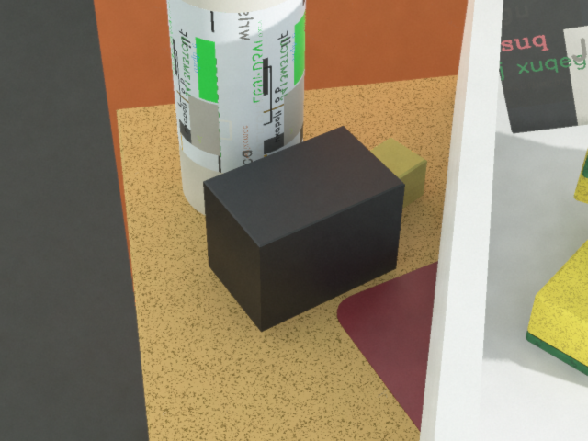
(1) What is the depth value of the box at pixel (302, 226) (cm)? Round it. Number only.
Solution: 56
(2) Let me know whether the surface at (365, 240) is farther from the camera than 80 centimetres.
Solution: No.
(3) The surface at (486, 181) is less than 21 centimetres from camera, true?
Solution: No.
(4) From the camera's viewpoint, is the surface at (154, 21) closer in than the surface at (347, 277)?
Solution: No.
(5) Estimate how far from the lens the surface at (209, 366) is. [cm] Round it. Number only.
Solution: 58
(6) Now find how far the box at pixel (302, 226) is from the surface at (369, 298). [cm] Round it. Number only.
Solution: 8
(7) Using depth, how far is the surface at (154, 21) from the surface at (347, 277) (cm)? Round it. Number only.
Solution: 39
